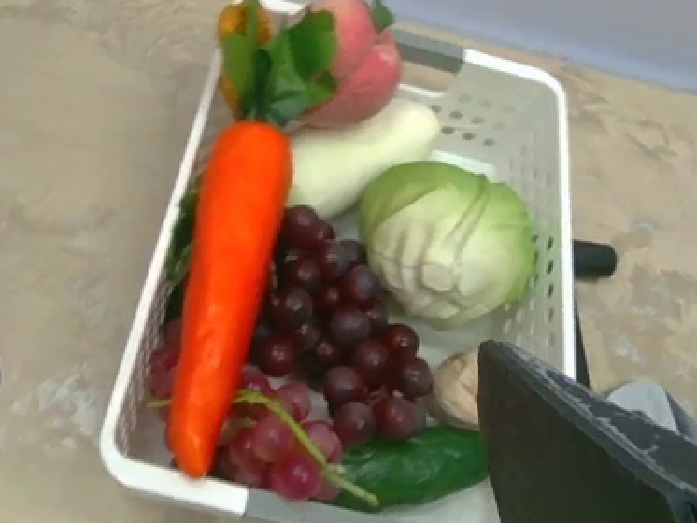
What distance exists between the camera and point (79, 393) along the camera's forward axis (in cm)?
41.8

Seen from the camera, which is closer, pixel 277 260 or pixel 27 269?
pixel 277 260

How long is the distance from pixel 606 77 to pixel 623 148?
7.1cm

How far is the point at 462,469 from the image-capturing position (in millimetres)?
421

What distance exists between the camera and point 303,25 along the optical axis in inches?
16.30

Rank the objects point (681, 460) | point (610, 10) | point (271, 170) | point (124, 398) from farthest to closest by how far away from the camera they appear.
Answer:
point (610, 10)
point (271, 170)
point (124, 398)
point (681, 460)

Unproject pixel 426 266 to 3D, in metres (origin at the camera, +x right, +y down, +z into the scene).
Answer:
(0.039, 0.002, 0.418)

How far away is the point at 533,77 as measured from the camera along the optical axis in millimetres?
497

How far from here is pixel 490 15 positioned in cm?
63.3

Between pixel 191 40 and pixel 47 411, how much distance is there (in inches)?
11.12

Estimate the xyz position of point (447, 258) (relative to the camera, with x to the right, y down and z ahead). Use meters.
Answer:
(0.049, -0.002, 0.417)

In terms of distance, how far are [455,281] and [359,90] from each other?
4.47 inches

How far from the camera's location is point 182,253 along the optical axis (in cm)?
39.3

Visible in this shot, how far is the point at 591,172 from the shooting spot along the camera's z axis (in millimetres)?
590

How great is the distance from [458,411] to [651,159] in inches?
11.50

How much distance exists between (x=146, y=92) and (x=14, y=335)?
0.623 ft

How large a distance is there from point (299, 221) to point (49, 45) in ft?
0.78

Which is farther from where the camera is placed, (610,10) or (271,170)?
(610,10)

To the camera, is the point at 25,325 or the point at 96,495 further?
the point at 25,325

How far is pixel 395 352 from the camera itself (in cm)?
41.7

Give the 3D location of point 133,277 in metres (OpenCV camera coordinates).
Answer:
(-0.125, 0.009, 0.458)

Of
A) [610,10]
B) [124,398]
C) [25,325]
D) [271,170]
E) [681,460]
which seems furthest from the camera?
[610,10]

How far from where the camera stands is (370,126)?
1.568 ft
